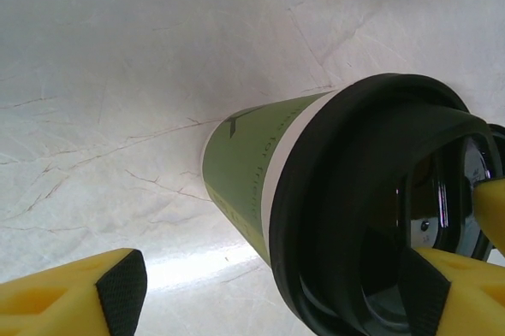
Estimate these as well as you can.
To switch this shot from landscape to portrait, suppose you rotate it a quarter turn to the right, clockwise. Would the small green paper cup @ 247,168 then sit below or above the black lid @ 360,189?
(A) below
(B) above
(B) above
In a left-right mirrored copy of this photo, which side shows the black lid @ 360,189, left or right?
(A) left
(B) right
(A) left
